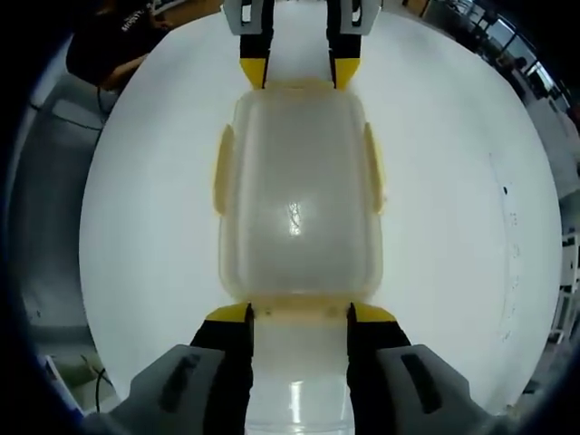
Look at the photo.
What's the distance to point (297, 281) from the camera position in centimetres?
12.2
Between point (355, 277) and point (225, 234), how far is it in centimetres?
9.7
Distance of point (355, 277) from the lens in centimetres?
12.3
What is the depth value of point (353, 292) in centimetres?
12.2
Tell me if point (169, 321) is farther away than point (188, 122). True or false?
false
